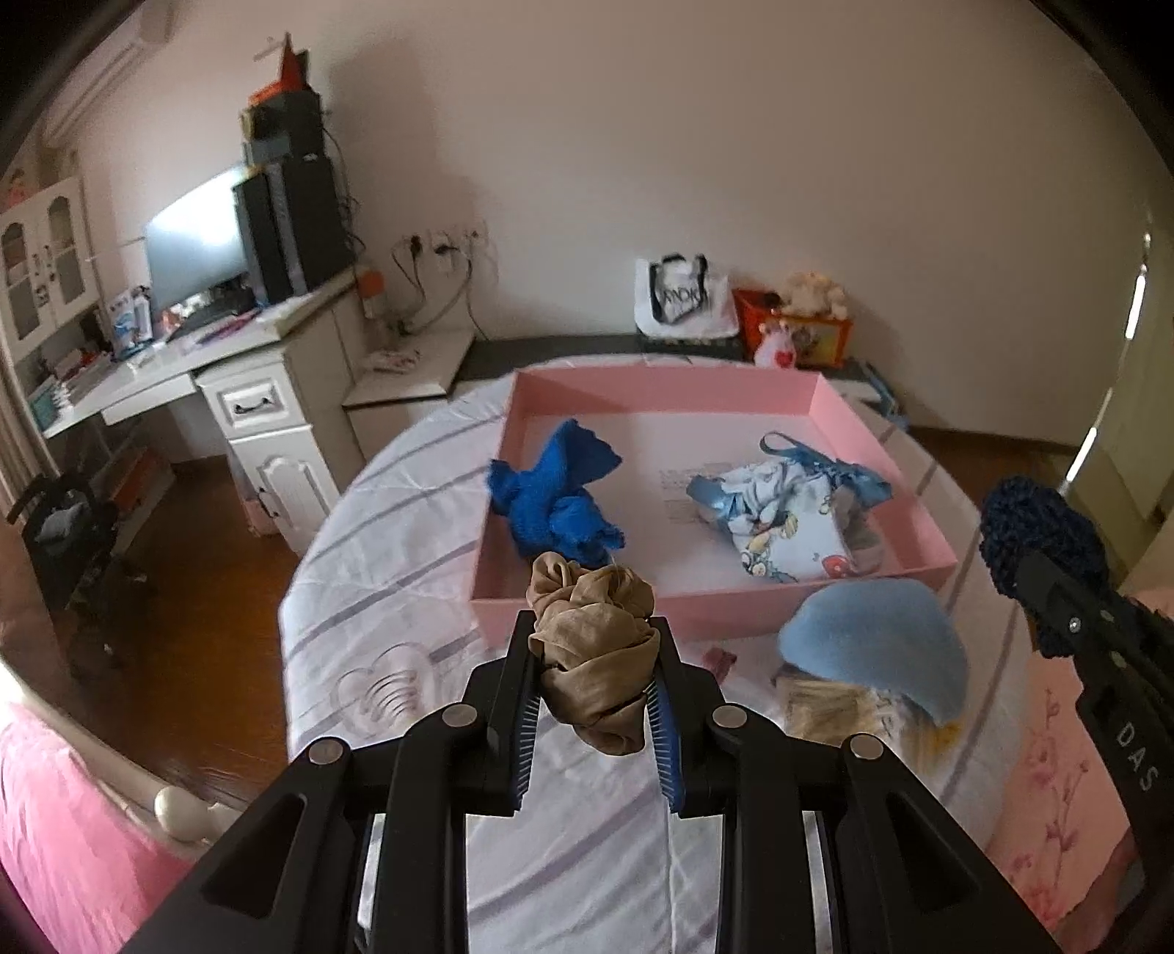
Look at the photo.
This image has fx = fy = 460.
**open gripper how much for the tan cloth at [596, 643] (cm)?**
3.0 cm wide.

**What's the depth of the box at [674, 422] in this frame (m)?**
It's 0.415 m away.

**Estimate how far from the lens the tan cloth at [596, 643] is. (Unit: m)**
It's 0.101 m away.

